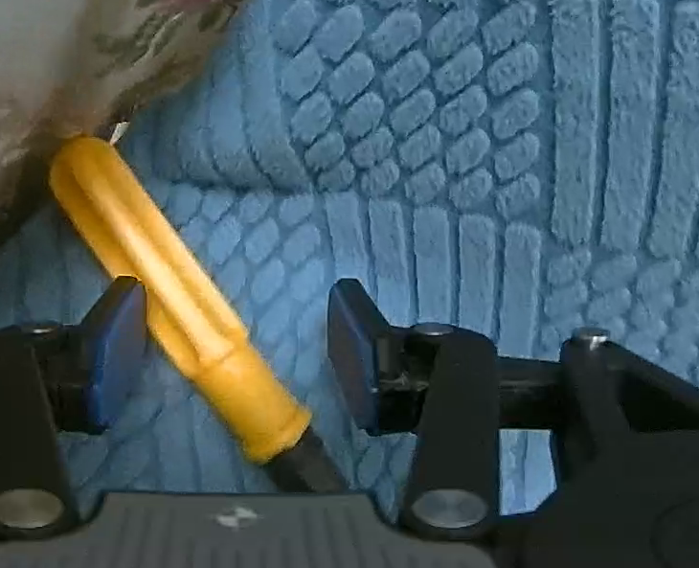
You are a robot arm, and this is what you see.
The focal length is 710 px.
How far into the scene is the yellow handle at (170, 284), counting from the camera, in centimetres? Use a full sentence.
The camera sees the yellow handle at (170, 284) at a depth of 15.0 centimetres.
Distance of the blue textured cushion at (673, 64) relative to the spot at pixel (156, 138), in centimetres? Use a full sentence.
The real-world distance between the spot at pixel (156, 138) and the blue textured cushion at (673, 64) is approximately 12.2 centimetres.
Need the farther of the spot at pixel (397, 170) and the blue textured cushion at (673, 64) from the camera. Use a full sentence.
Of the spot at pixel (397, 170) and the blue textured cushion at (673, 64), the one with the larger depth is the spot at pixel (397, 170).
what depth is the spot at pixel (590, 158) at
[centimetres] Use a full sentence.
The camera's distance to the spot at pixel (590, 158) comes out to 13.9 centimetres.
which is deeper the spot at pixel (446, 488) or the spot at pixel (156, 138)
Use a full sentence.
Of the pair the spot at pixel (446, 488) and the spot at pixel (156, 138), the one farther out is the spot at pixel (156, 138).
